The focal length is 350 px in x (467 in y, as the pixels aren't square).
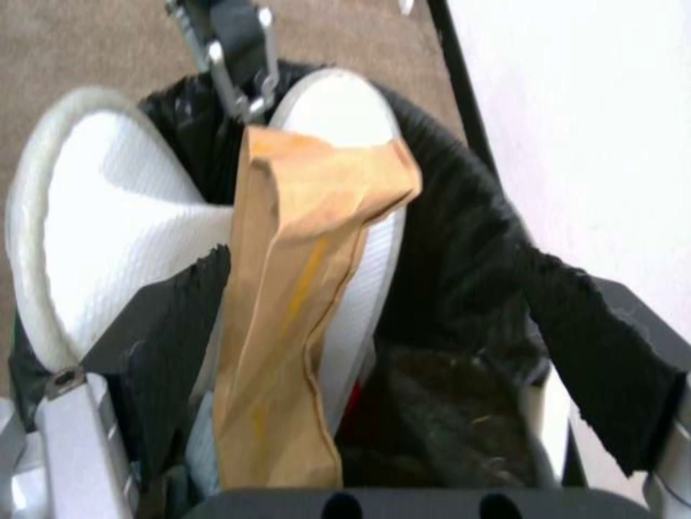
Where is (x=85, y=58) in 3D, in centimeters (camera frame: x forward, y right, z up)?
(49.1, -36.6, 21.0)

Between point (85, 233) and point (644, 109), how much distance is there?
0.779 m

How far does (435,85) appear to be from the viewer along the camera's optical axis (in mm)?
888

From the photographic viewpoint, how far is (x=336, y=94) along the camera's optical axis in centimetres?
21.8

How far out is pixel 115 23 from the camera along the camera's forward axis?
523 millimetres

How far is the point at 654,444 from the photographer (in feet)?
0.250

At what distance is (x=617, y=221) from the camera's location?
0.638 m

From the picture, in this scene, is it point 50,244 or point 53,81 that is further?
point 53,81

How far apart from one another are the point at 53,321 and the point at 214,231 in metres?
0.069

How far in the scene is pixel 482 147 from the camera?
86.4 cm

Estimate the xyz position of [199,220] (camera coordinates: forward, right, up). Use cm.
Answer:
(16.6, -7.0, 1.3)

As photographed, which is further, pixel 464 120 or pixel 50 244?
pixel 464 120

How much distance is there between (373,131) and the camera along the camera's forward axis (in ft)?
0.713

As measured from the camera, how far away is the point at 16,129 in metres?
0.433

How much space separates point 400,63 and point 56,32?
649 mm

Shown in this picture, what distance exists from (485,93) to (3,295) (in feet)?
2.992

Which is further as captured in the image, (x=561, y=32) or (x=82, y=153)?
(x=561, y=32)

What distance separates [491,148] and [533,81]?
0.139 meters

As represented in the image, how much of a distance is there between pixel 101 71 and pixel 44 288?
499 millimetres

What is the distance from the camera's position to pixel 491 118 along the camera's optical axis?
84.2cm

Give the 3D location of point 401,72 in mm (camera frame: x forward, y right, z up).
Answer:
(835, 130, 332)

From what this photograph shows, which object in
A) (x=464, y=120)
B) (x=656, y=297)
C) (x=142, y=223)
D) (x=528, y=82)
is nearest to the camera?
(x=142, y=223)

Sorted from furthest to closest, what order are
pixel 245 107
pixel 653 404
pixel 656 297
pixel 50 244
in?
1. pixel 656 297
2. pixel 245 107
3. pixel 50 244
4. pixel 653 404
